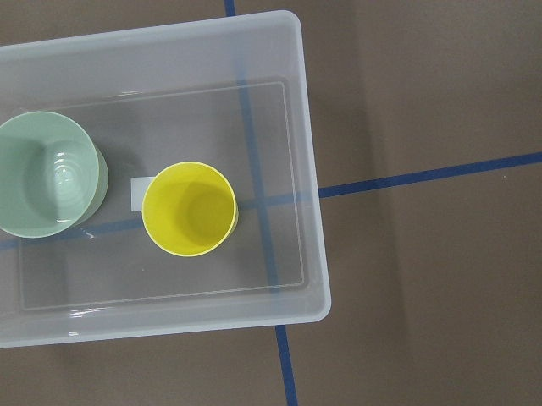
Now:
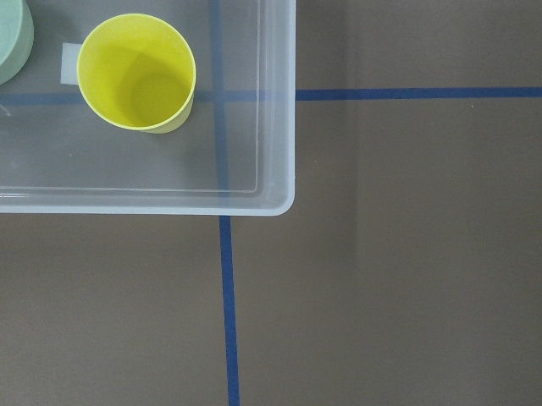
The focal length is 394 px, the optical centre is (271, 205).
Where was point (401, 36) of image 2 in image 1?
[422, 123]
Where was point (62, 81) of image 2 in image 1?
[132, 209]
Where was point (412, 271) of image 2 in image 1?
[468, 346]
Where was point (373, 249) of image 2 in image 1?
[425, 328]
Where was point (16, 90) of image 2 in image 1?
[98, 221]
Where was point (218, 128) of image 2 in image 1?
[263, 231]
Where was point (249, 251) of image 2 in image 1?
[304, 341]
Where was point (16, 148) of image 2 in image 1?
[101, 269]
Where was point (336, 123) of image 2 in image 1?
[371, 212]
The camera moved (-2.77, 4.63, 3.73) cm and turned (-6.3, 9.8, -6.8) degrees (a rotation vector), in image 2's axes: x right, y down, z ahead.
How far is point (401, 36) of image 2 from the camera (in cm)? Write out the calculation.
Same point in image 1: (422, 123)
Lens distortion: small
With the camera's turn undone = (422, 123) rotated by (6.3, -9.8, 6.8) degrees = (363, 96)
Shift in y = 96 - 36 = 60 px
Pixels from centre = 96 - 205 = -109 px
Depth = (focal length * move down - pixels from centre * move ahead) / shift = (394 * 4.63 - (-109) * 3.73) / 60 = (1824.22 - (-406.57)) / 60 = 2230.79 / 60 = 37.2 cm
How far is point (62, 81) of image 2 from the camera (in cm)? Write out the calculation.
Same point in image 1: (132, 209)
Lens distortion: small
With the camera's turn undone = (132, 209) rotated by (6.3, -9.8, 6.8) degrees = (52, 142)
Shift in y = 142 - 81 = 61 px
Pixels from centre = 142 - 205 = -63 px
Depth = (focal length * move down - pixels from centre * move ahead) / shift = (394 * 4.63 - (-63) * 3.73) / 61 = (1824.22 - (-234.99)) / 61 = 2059.21 / 61 = 33.8 cm
